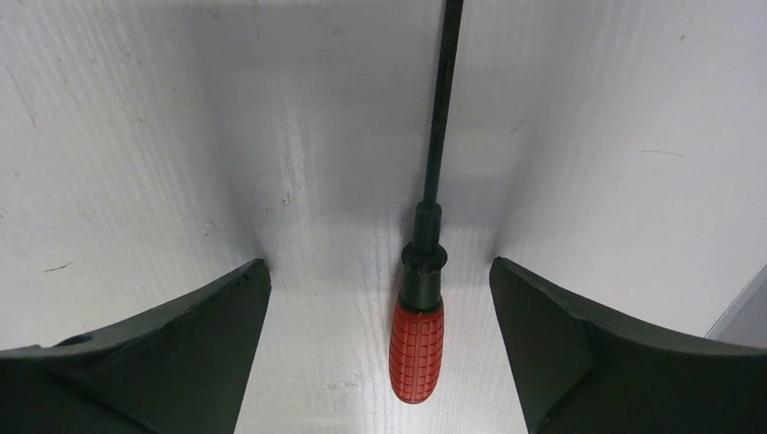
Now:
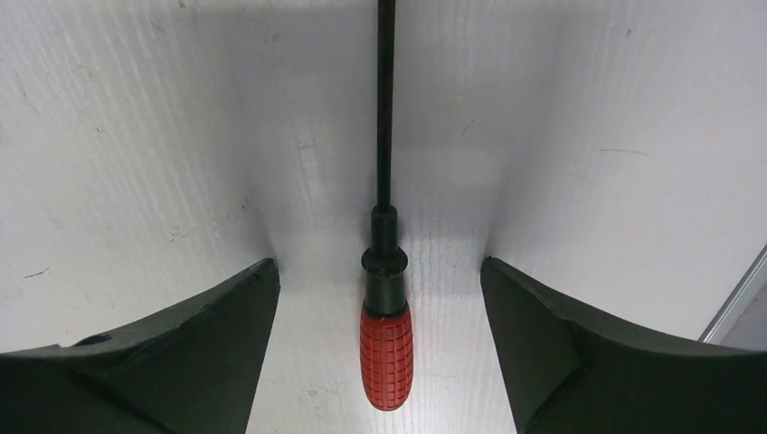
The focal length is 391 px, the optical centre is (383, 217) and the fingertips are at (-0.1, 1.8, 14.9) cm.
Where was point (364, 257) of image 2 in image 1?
[404, 252]
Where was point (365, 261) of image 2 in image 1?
[407, 257]
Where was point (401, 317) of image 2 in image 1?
[436, 312]
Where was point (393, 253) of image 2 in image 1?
[435, 250]
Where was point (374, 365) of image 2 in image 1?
[406, 359]
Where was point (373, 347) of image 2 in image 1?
[407, 342]
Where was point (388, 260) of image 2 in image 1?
[430, 256]
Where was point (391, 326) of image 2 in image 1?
[427, 321]
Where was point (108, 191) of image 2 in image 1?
[145, 184]
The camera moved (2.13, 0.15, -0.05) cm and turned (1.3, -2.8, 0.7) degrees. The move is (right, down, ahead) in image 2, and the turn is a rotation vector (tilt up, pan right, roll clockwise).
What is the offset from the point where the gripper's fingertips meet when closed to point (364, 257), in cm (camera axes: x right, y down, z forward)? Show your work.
Match in image 1: (404, 252)
Lens distortion: small
With the camera's turn undone = (404, 252) rotated by (-1.3, 2.8, -0.7) degrees = (424, 261)
Parallax in x = 424 - 364 = 60 px
Pixels from centre = 424 - 383 = 41 px
Depth = (focal length · move right - pixels from centre · move ahead) / parallax = (391 · 2.13 - 41 · (-0.05)) / 60 = (832.83 - (-2.05)) / 60 = 834.88 / 60 = 13.9 cm
Right of the camera = (x - centre x) · depth / focal length = (364 - 383) · 13.9 / 391 = -0.7 cm
Down from the camera = (y - centre y) · depth / focal length = (257 - 217) · 13.9 / 391 = 1.4 cm
From the fingertips = (right, down, depth) - fingertips = (-0.7, 1.4, 13.9) - (-0.1, 1.8, 14.9) = (-0.6, -0.4, -1.0) cm
Would closing now pinch that exact spot? maybe
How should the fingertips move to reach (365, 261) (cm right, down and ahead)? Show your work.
Match in image 1: (407, 257)
Lens distortion: small
With the camera's turn undone = (407, 257) rotated by (-1.3, 2.8, -0.7) degrees = (427, 266)
Parallax in x = 427 - 365 = 62 px
Pixels from centre = 427 - 383 = 44 px
Depth = (focal length · move right - pixels from centre · move ahead) / parallax = (391 · 2.13 - 44 · (-0.05)) / 62 = (832.83 - (-2.2)) / 62 = 835.03 / 62 = 13.5 cm
Right of the camera = (x - centre x) · depth / focal length = (365 - 383) · 13.5 / 391 = -0.6 cm
Down from the camera = (y - centre y) · depth / focal length = (261 - 217) · 13.5 / 391 = 1.5 cm
From the fingertips = (right, down, depth) - fingertips = (-0.6, 1.5, 13.5) - (-0.1, 1.8, 14.9) = (-0.5, -0.3, -1.4) cm
Would closing now pinch that exact spot? maybe
